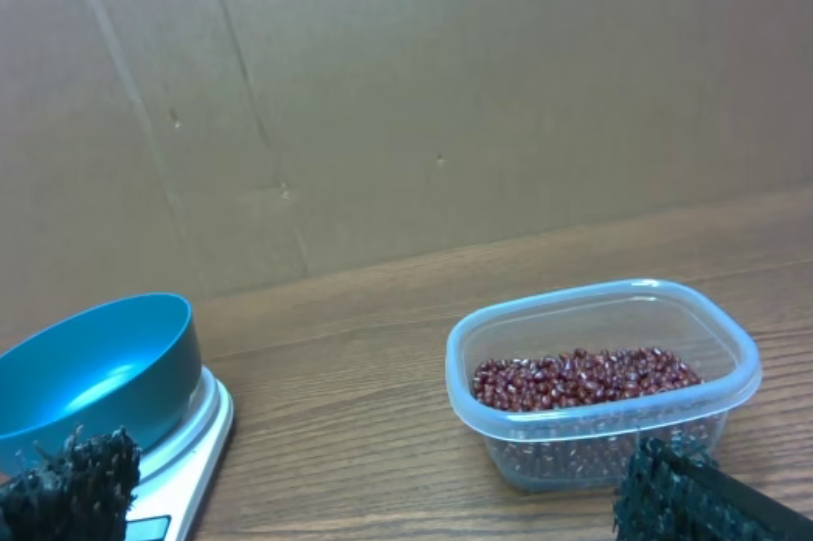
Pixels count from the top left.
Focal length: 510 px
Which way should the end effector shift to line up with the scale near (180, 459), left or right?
Going by the photo, left.

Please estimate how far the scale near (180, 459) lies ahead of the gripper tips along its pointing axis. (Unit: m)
Still 0.195 meters.

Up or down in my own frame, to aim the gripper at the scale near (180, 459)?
Go down.

